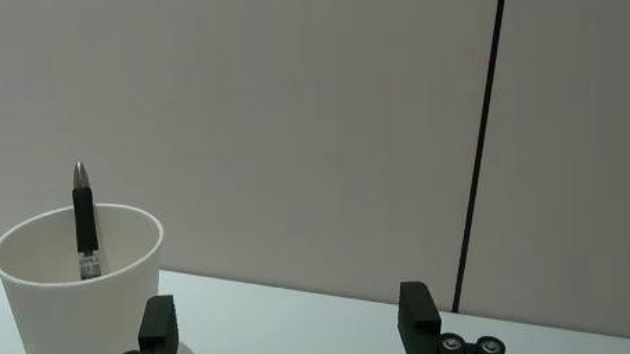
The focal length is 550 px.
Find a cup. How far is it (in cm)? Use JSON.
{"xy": [71, 317], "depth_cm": 26.7}
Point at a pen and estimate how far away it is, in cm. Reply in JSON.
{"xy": [82, 195], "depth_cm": 33.1}
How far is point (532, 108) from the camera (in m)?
0.365
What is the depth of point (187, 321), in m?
0.420
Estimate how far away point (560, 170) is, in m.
0.374
